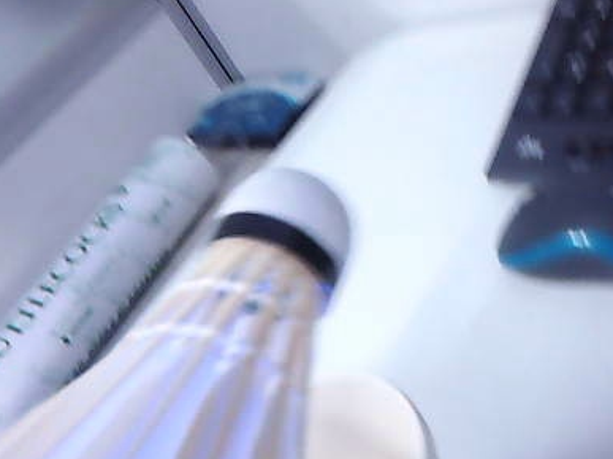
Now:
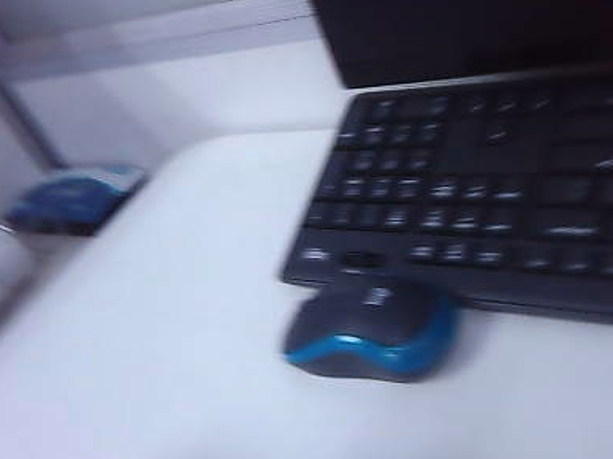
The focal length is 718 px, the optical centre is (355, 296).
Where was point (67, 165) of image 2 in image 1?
[243, 78]
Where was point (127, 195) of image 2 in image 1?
[307, 104]
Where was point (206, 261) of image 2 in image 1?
[400, 165]
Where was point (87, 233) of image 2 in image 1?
[270, 145]
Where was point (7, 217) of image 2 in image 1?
[189, 134]
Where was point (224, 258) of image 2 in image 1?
[419, 161]
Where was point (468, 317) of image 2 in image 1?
out of view
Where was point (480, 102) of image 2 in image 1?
out of view
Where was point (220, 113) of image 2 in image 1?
[404, 6]
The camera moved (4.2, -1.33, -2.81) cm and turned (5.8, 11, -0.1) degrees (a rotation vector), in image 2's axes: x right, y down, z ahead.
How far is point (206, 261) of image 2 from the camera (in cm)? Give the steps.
In image 1: (400, 165)
Lens distortion: small
Corrected for the turn = (400, 165) rotated by (-5.8, -11, 0.1) degrees = (262, 239)
Disparity in x = 262 - 206 = 56 px
Pixels from centre = 262 - 355 = -93 px
Depth = (focal length * move right - pixels from centre * move ahead) / disparity = (718 * 4.2 - (-93) * (-2.81)) / 56 = (3015.6 - 261.33) / 56 = 2754.27 / 56 = 49.2 cm
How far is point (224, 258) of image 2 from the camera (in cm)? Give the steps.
In image 1: (419, 161)
Lens distortion: small
Corrected for the turn = (419, 161) rotated by (-5.8, -11, 0.1) degrees = (281, 235)
Disparity in x = 281 - 224 = 57 px
Pixels from centre = 281 - 355 = -74 px
Depth = (focal length * move right - pixels from centre * move ahead) / disparity = (718 * 4.2 - (-74) * (-2.81)) / 57 = (3015.6 - 207.94) / 57 = 2807.66 / 57 = 49.3 cm
